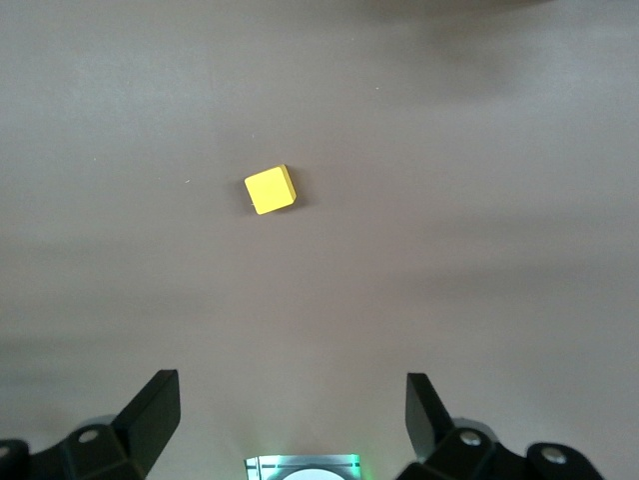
Approach-axis distance from fingertips to the yellow block, please. [millimetres]
339 mm
How far should the fingers shift up or down, in the wrist frame, to be in line with the yellow block (millimetres)?
87 mm up
State whether the yellow block appears left or right of the gripper.
Left
